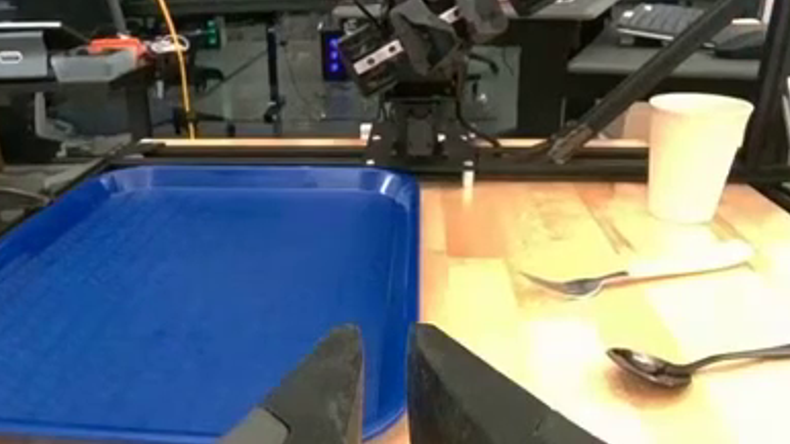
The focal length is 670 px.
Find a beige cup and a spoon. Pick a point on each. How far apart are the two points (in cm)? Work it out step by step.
Beige cup: at (696, 119), depth ≈ 58.0 cm
Spoon: at (655, 371), depth ≈ 38.3 cm
Gap across the image ≈ 22.8 cm
Depth gap = 58.0 - 38.3 = 19.7 cm
Distance = √(gap across the image² + depth gap²) = √(22.8² + 19.7²) = 30.1 cm
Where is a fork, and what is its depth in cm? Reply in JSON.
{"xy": [725, 254], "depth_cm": 53.9}
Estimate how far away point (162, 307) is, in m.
0.493
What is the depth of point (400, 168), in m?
0.746
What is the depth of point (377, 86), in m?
0.578
